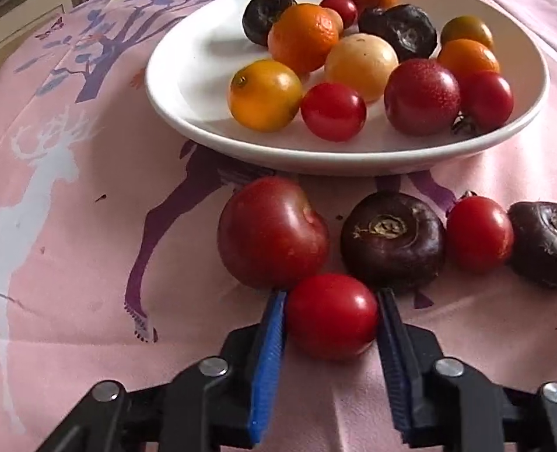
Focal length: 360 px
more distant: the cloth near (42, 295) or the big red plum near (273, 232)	The cloth
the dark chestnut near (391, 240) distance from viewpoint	12.5 cm
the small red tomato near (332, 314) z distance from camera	10.7 cm
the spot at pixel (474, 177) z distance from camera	15.7 cm
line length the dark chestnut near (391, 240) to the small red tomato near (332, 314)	3.8 cm
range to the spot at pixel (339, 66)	17.6 cm
